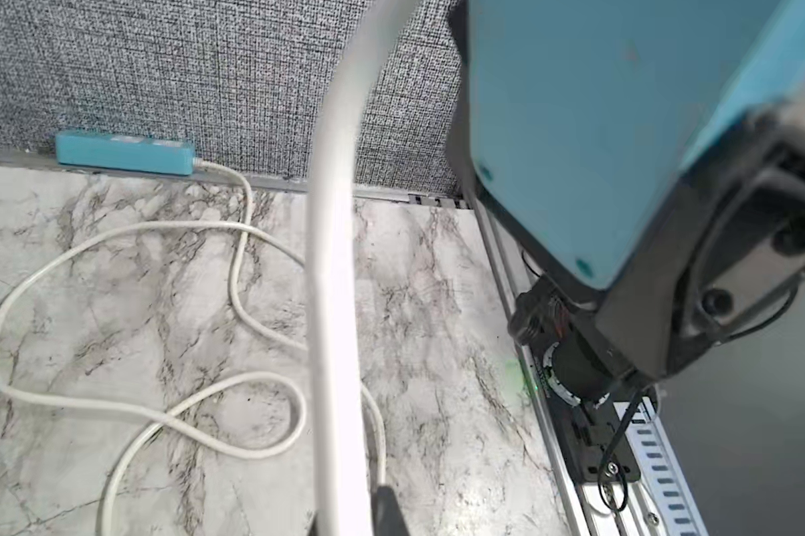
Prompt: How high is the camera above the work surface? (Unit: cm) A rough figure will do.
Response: 40cm

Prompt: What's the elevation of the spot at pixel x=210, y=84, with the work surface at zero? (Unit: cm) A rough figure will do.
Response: 8cm

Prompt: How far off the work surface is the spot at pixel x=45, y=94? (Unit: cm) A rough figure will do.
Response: 4cm

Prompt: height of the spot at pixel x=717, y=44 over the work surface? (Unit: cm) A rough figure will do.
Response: 38cm

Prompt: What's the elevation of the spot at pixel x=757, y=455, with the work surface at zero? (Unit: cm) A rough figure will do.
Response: 0cm

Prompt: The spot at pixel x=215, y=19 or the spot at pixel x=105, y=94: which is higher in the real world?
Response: the spot at pixel x=215, y=19

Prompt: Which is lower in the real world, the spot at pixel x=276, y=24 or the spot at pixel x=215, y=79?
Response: the spot at pixel x=215, y=79

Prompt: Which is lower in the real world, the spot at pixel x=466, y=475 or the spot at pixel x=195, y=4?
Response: the spot at pixel x=466, y=475

